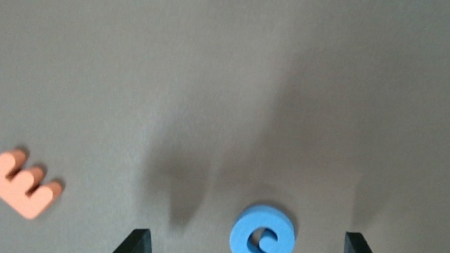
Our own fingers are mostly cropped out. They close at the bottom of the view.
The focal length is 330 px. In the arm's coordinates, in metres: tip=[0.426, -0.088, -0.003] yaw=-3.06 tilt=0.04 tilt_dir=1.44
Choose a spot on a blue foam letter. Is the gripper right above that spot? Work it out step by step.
Blue foam letter: pixel (262, 237)
Where the gripper would land: (248, 247)
Error right in the image ≈ 0.007 m
Error up in the image ≈ 0.005 m
Image right, in the arm's axes = (cos(yaw), sin(yaw)) = (cos(-3.06), sin(-3.06)) = (-0.997, -0.082)
Image up, in the arm's axes = (-sin(yaw), cos(yaw)) = (0.082, -0.997)
Move = error right · image right + error up · image up = 0.007 · (-0.997, -0.082) + 0.005 · (0.082, -0.997) = (-0.007, -0.006) m
New position = tip + move = (0.426, -0.088) + (-0.007, -0.006) = (0.419, -0.094) m
Length of the move = √((-0.007)² + (-0.006)²) = 0.009 m
Lined up (within 0.02 m)? 0.009 < 0.02, so yes
